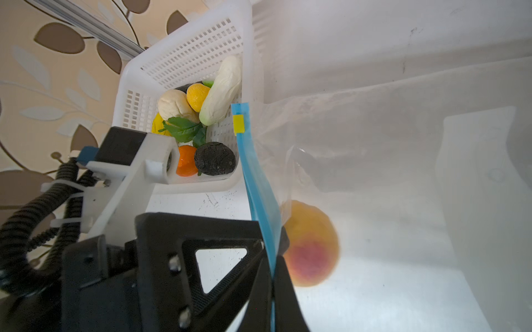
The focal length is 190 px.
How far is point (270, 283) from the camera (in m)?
0.075
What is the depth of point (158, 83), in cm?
41.5
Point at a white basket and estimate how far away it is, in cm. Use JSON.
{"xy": [183, 59], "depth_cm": 34.2}
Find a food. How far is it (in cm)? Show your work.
Position in the image: (226, 87)
Edge pixels: (212, 86), (234, 97)
Span in the image = sqrt((234 - 212)^2 + (97 - 86)^2) = 25 px
Actual span ≈ 4.3 cm
Distance from the camera = focal length * actual span / span in the image = 190 * 4.3 / 25 = 32.7 cm
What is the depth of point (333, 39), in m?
0.301
